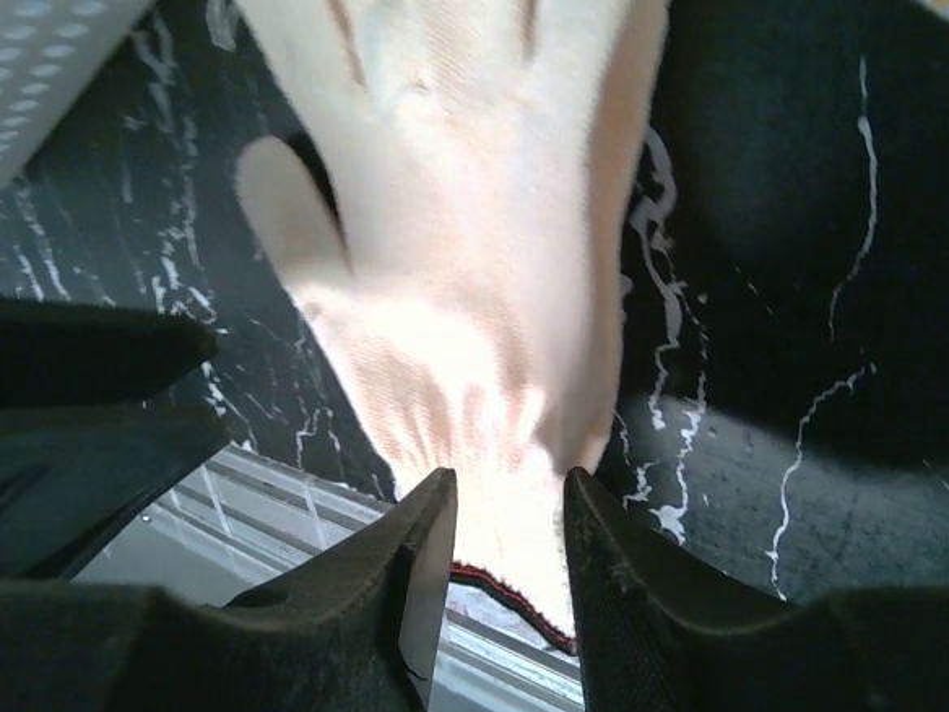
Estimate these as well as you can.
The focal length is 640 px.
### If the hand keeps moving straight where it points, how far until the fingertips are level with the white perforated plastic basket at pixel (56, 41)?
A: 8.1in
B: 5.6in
B: 5.6in

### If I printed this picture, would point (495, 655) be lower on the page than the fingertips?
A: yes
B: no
A: yes

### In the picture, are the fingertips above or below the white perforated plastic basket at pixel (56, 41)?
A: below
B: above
A: below

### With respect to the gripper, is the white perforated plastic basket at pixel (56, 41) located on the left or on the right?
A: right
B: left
B: left

